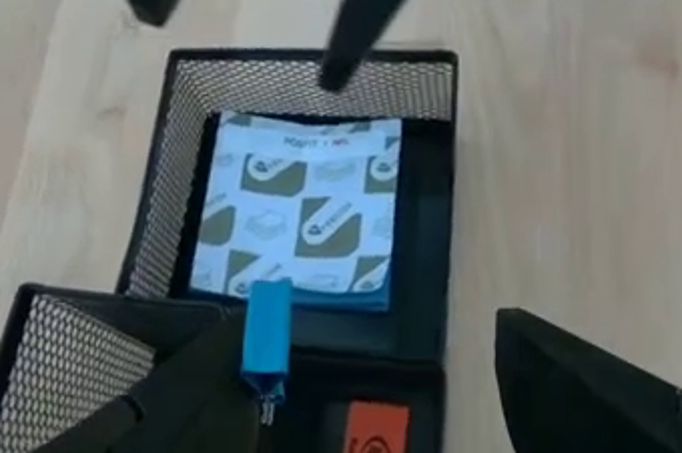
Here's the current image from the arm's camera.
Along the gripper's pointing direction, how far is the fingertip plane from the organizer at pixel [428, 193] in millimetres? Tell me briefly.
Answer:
Something like 143mm.
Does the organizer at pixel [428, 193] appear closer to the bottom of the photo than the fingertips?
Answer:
No.
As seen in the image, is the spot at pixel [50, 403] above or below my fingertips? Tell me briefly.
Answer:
In the image, the spot at pixel [50, 403] is below the fingertips.
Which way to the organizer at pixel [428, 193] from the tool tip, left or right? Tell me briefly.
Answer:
My answer: right.
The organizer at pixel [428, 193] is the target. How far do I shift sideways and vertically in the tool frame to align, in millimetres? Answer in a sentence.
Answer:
Shift 34mm right and 22mm down.
